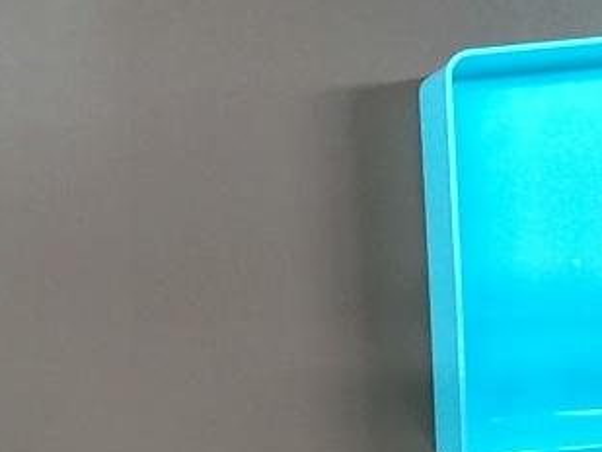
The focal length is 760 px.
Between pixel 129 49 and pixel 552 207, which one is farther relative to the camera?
pixel 552 207

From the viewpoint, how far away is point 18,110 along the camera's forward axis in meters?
0.530

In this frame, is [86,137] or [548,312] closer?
[86,137]

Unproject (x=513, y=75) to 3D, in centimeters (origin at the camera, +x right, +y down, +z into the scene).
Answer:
(14.8, -10.6, 55.8)

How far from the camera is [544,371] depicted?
0.588 metres

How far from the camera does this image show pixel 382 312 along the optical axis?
57.4cm

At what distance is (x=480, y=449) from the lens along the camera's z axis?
1.929 ft

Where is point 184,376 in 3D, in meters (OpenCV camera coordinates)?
(-0.089, 0.115, 0.563)

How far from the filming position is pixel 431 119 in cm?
53.2

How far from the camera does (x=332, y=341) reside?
0.572 metres

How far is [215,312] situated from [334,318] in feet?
0.292

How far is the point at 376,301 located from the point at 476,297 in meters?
0.073

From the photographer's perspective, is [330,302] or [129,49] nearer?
[129,49]

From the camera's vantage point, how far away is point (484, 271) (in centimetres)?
57.6

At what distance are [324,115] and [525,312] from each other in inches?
8.22

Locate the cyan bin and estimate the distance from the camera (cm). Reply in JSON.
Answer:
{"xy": [435, 285], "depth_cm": 55.1}

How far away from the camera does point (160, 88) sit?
0.539 meters

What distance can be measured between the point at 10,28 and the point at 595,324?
48.1 centimetres
